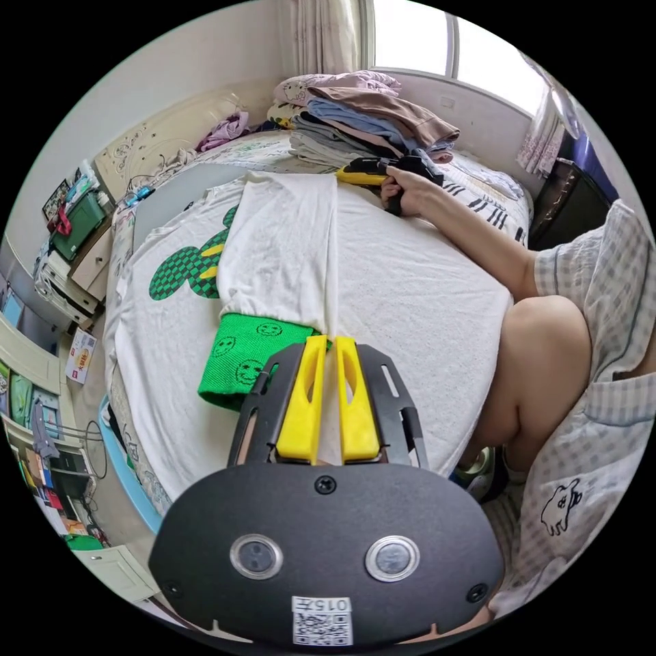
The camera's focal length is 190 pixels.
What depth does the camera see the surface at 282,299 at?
The surface at 282,299 lies at roughly 233mm from the camera.

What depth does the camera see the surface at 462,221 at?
The surface at 462,221 lies at roughly 245mm from the camera.

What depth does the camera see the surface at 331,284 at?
The surface at 331,284 lies at roughly 241mm from the camera.

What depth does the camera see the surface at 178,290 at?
The surface at 178,290 lies at roughly 256mm from the camera.

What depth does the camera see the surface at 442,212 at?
The surface at 442,212 lies at roughly 259mm from the camera.

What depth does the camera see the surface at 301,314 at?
The surface at 301,314 lies at roughly 221mm from the camera.

